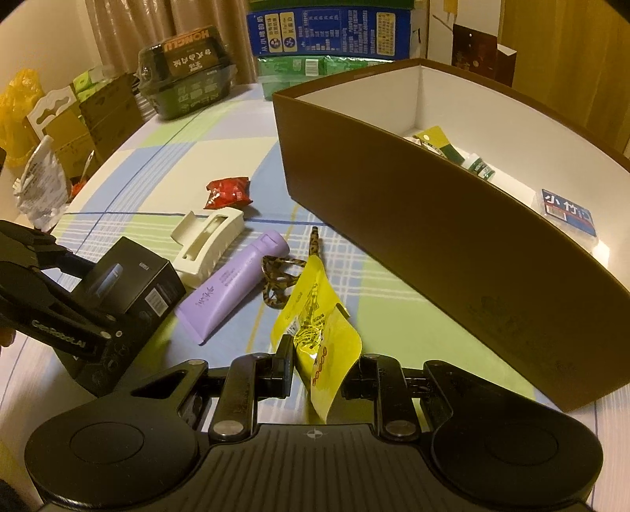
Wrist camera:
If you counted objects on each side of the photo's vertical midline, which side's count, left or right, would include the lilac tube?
left
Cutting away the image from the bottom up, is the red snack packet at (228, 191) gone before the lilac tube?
no
